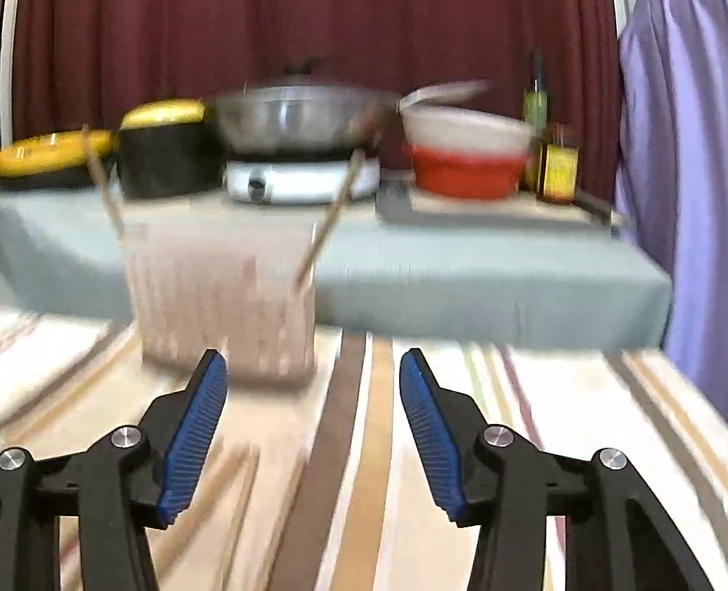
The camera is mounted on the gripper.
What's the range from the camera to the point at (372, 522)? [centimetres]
23.7 centimetres
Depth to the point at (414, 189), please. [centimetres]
64.0 centimetres
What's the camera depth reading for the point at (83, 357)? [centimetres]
37.7 centimetres
